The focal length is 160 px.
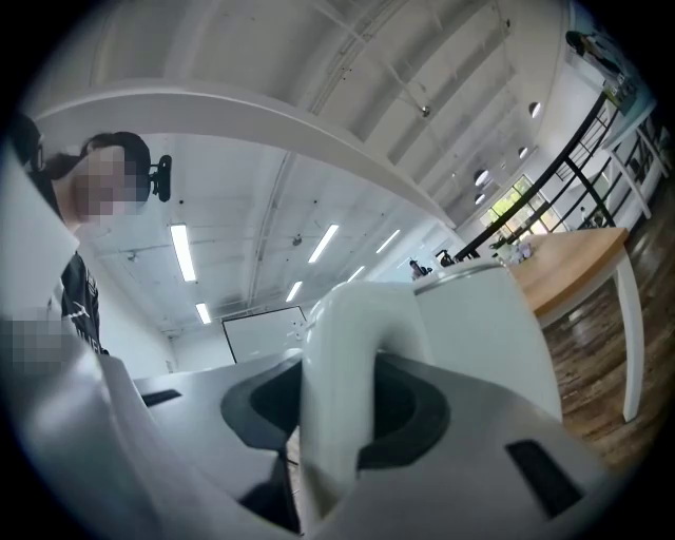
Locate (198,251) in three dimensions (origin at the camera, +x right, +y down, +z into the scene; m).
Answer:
(-2.752, -0.368, 2.508)

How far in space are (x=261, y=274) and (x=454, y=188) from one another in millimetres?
8537

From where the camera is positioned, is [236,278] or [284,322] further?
[236,278]

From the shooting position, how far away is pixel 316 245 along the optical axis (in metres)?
3.53

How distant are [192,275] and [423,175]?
642.2 cm

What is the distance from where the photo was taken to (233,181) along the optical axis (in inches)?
78.73

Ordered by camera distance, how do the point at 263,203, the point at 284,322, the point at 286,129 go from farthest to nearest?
the point at 263,203 → the point at 284,322 → the point at 286,129

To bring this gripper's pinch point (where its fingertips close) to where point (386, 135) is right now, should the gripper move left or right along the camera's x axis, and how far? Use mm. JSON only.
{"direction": "right", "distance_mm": 1045}

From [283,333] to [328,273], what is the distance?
5345 millimetres

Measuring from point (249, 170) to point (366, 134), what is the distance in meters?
2.17

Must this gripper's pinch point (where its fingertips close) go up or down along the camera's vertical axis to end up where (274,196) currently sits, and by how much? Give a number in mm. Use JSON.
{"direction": "up", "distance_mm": 1359}

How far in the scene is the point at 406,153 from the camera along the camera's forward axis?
10.898 feet

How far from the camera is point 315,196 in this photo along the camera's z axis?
3385mm

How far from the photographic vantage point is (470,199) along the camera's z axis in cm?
601.4

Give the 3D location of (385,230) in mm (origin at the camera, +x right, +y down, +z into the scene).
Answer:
(1966, -1711, 6575)

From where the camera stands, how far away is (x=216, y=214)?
87.84 inches

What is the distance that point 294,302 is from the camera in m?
6.21

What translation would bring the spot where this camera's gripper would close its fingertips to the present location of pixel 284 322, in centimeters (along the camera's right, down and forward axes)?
(-78.9, 69.4, 205.5)

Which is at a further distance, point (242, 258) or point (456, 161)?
point (456, 161)

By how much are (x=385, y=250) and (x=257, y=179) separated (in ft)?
19.59

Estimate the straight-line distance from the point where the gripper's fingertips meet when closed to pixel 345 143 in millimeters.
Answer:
1456

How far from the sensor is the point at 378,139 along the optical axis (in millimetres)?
2857

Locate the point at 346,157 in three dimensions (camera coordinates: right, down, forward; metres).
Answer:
(0.059, -0.970, 1.203)

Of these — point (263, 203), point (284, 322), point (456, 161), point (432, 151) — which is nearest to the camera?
point (284, 322)

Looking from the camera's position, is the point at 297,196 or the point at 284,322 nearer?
the point at 284,322

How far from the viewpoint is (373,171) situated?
1.49 metres

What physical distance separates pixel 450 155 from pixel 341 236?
4.76m
